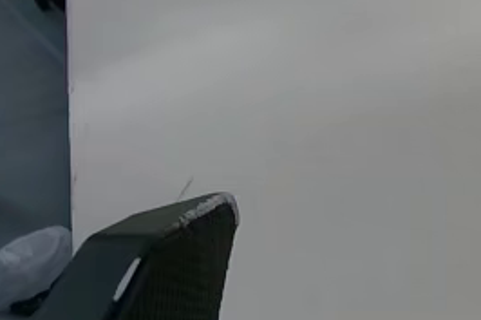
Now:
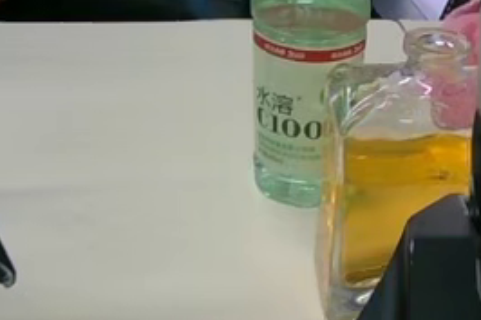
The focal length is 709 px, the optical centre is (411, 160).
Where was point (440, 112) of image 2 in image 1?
out of view
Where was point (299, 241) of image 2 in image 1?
out of view
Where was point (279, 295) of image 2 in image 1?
out of view
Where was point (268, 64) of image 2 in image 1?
out of view
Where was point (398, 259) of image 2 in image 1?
on the gripper
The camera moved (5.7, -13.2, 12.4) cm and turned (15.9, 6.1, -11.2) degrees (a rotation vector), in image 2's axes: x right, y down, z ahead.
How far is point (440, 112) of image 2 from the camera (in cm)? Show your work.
Match in image 1: out of view, so can't triangulate
Estimated depth ≈ 32.6 cm
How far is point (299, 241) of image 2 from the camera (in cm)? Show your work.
Match in image 1: out of view, so can't triangulate
Estimated depth ≈ 40.1 cm
